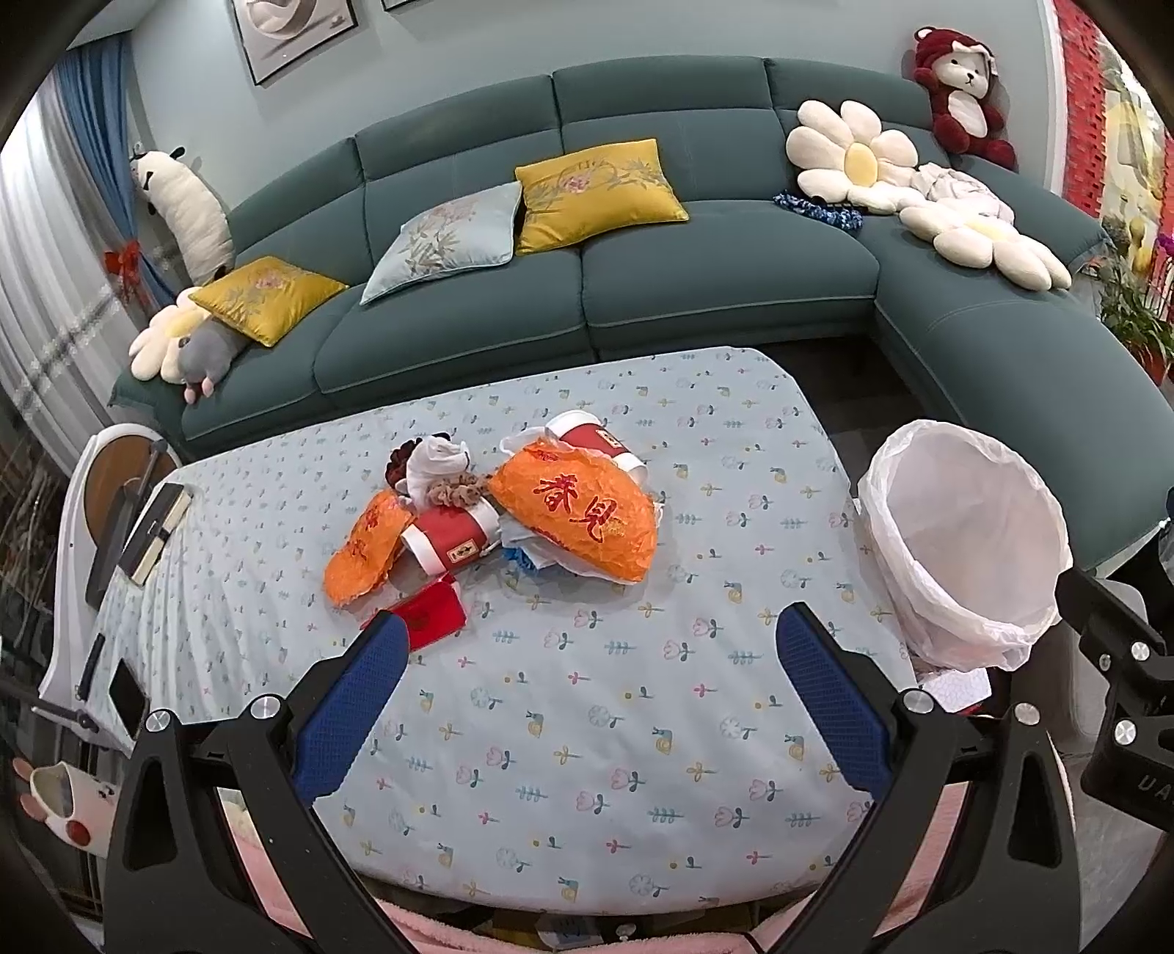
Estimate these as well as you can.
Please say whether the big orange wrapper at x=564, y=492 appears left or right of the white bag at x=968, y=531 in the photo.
left
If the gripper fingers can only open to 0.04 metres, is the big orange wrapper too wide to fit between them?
Yes
